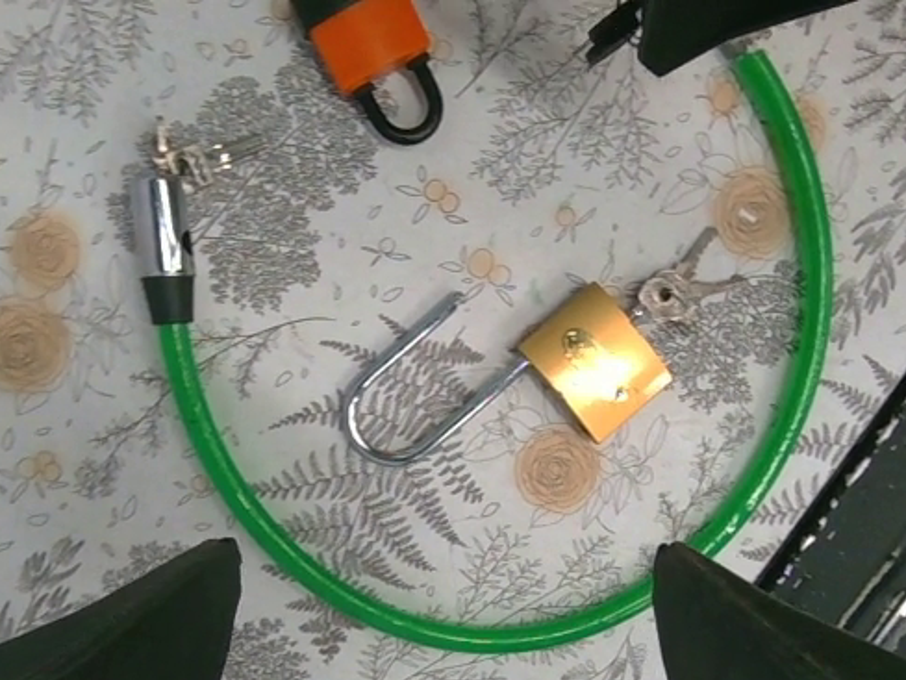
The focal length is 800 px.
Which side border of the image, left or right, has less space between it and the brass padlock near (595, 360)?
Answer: right
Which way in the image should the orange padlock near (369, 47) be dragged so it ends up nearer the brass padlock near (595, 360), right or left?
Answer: right
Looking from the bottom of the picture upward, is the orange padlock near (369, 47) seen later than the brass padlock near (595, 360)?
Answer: yes
